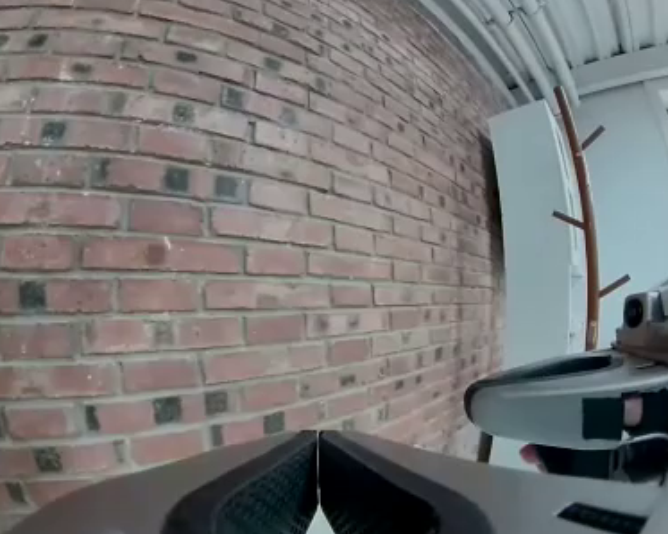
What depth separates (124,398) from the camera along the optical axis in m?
0.286

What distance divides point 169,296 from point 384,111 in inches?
27.01

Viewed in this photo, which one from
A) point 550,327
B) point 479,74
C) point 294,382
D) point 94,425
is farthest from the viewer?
point 479,74

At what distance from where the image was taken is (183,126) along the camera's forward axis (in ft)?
1.237

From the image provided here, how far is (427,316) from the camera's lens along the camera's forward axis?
0.732 meters

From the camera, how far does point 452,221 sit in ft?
2.822

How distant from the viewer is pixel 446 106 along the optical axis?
94.6 centimetres

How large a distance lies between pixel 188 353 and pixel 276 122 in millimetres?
437

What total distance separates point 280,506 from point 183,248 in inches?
14.97

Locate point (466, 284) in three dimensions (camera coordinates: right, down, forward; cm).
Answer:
(45.7, 5.2, 89.6)

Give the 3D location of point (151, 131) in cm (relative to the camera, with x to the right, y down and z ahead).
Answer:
(-27.1, -21.5, 34.5)

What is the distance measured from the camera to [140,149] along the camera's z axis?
1.096 ft

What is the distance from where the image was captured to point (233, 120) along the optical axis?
1.415 ft

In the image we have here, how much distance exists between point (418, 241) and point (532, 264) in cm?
54.2

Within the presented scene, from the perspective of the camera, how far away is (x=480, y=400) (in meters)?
0.121

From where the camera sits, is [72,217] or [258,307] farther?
[258,307]

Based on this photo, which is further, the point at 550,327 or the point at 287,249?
the point at 550,327

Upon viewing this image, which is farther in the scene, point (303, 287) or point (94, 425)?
point (303, 287)

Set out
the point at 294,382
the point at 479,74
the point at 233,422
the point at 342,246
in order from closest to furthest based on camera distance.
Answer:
1. the point at 233,422
2. the point at 294,382
3. the point at 342,246
4. the point at 479,74

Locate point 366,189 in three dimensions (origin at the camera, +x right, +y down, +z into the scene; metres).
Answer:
(0.074, -0.179, 0.618)

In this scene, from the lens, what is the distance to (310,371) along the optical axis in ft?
1.585

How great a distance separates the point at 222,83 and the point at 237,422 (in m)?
0.592

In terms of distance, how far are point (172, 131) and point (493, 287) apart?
1179mm
